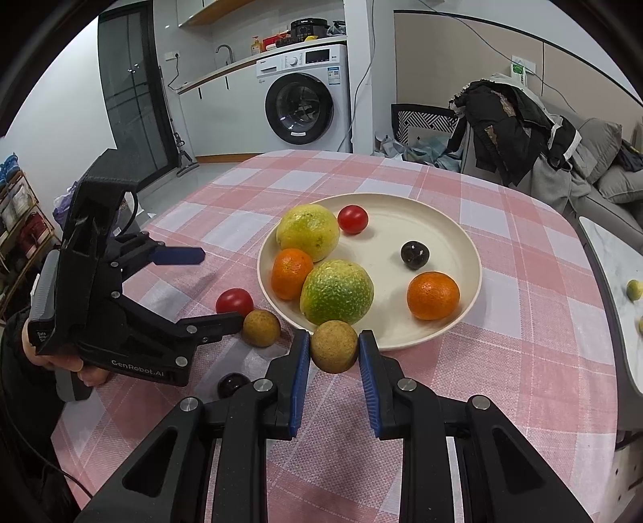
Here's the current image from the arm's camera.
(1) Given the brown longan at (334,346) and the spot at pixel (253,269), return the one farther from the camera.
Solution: spot at pixel (253,269)
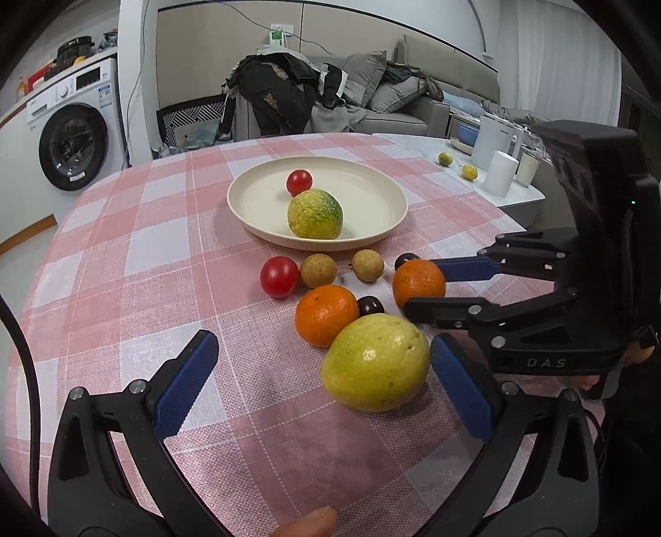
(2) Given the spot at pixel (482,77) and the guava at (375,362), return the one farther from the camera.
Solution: spot at pixel (482,77)
